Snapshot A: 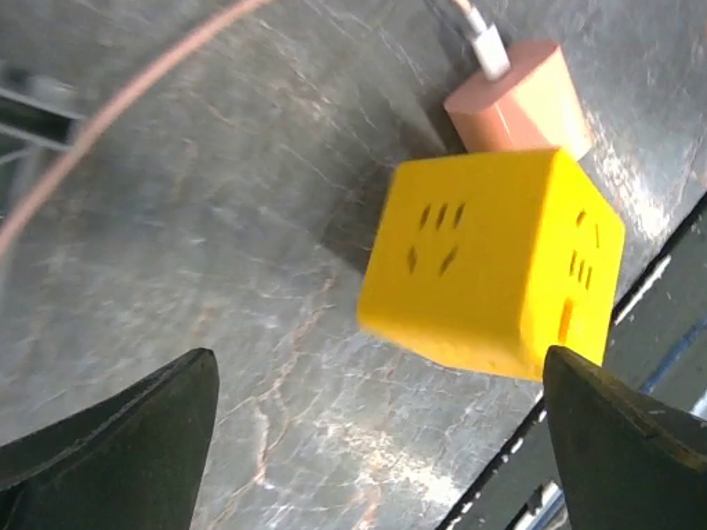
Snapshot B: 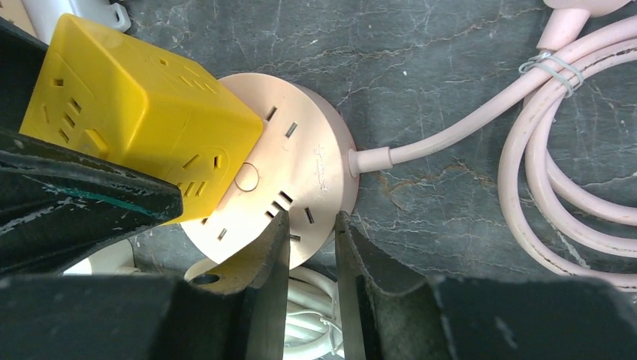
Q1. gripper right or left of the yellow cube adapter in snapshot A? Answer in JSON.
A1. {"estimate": "left"}

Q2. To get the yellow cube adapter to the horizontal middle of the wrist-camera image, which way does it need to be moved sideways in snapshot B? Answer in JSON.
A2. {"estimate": "right"}

